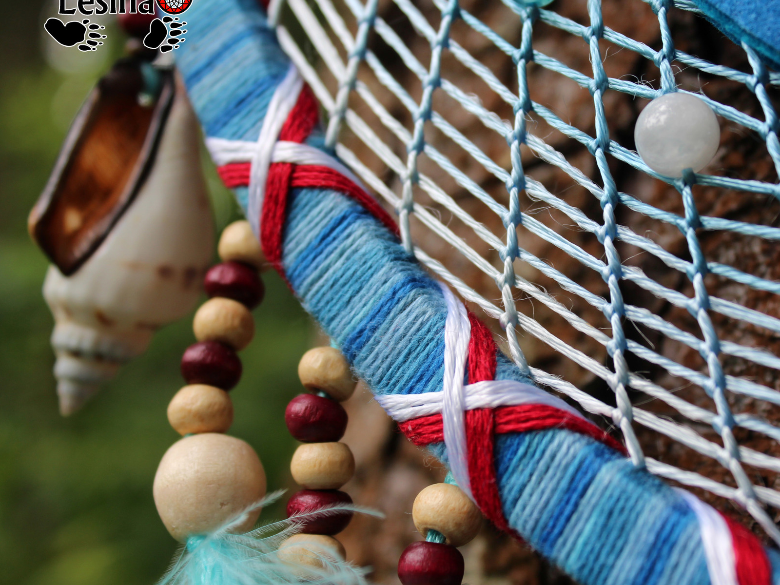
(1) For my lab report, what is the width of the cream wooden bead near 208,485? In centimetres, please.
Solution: 1.1 centimetres
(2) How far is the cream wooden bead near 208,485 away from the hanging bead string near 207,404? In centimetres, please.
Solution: 1.1 centimetres
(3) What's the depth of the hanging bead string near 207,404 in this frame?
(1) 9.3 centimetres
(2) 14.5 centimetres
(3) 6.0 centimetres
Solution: 1
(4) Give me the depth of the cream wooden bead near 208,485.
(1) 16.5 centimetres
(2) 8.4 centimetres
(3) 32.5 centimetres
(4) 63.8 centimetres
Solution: 2
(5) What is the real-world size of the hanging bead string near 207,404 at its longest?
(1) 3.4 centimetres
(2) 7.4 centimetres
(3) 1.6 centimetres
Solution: 1
